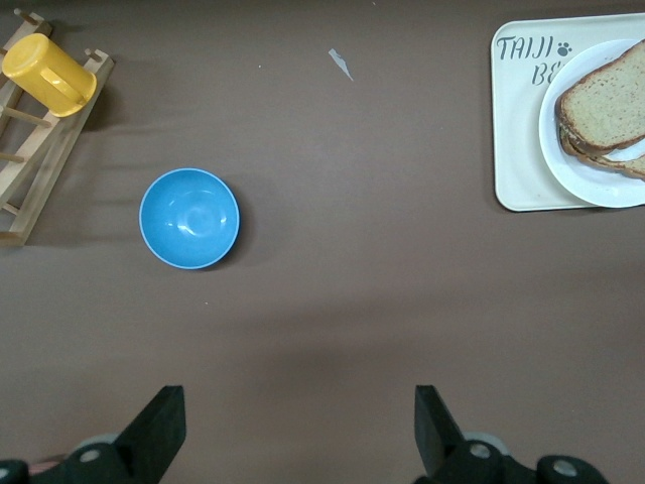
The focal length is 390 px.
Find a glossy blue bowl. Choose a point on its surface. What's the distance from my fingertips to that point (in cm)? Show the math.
Where the fingertips would meet: pixel (301, 394), depth: about 16.4 cm
Glossy blue bowl: pixel (188, 212), depth: about 56.0 cm
Forward = object depth - fingertip depth = 56.0 - 16.4 = 39.6 cm
Right of the fingertips: about -18.6 cm
Down from the fingertips: about -11.1 cm
Distance = sqrt(forward^2 + right^2 + down^2) = sqrt(39.6^2 + (-18.6)^2 + (-11.1)^2) = 45.1 cm
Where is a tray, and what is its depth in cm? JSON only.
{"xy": [529, 49], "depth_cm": 55.2}
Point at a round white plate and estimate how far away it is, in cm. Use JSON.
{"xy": [599, 187], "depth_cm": 54.8}
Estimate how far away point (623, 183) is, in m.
0.552
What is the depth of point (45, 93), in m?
0.468
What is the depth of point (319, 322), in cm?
57.4
